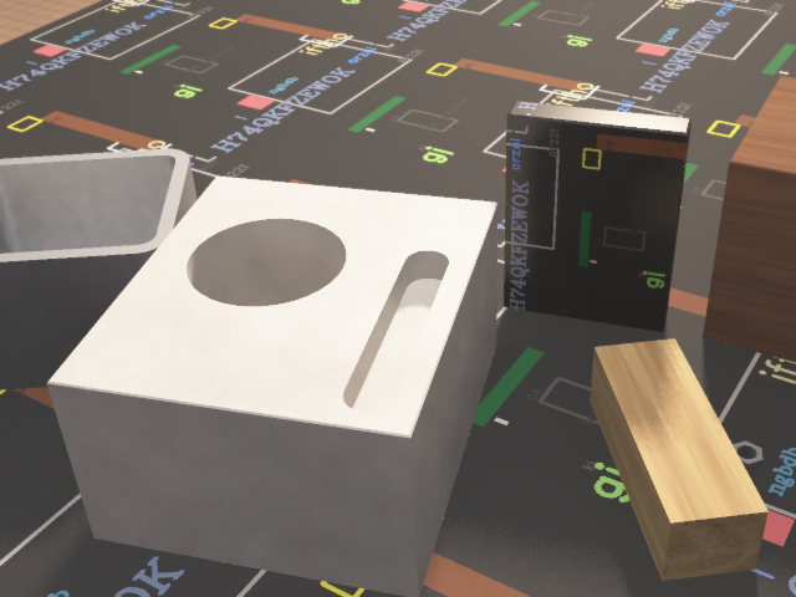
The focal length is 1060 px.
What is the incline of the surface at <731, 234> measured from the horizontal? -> 90 degrees
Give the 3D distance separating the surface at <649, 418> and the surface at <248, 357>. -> 0.13 m
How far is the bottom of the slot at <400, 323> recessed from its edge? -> 0.01 m
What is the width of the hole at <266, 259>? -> 0.05 m
